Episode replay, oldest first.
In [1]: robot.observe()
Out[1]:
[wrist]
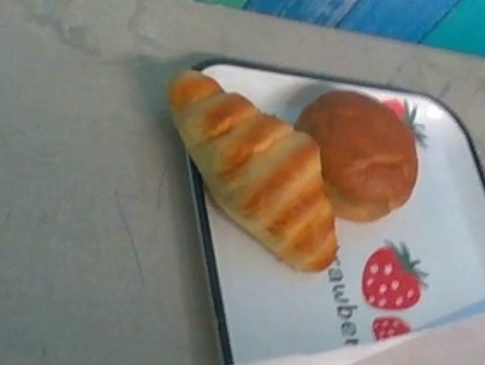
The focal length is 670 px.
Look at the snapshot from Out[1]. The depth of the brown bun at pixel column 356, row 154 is 44 cm.
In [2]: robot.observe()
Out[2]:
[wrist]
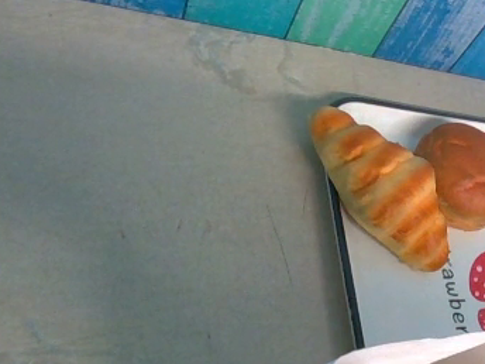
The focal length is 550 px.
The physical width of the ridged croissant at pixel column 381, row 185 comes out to 7 cm.
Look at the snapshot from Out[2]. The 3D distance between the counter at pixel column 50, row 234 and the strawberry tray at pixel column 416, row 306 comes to 26 cm.
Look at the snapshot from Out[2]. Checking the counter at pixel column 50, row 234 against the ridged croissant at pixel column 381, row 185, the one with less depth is the counter.
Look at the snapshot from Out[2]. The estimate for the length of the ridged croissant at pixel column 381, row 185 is 14 cm.
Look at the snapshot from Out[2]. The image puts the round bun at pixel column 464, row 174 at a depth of 45 cm.
